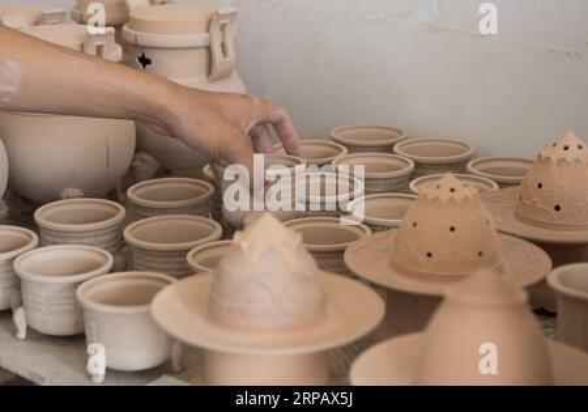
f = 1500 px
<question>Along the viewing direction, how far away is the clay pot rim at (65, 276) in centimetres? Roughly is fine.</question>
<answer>128 centimeters</answer>
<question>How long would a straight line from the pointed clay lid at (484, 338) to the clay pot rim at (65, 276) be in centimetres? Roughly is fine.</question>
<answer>43 centimeters</answer>
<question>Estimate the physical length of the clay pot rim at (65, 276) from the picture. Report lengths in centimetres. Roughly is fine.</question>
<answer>8 centimeters</answer>
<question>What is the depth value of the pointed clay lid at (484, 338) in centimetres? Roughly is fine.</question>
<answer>100 centimeters</answer>
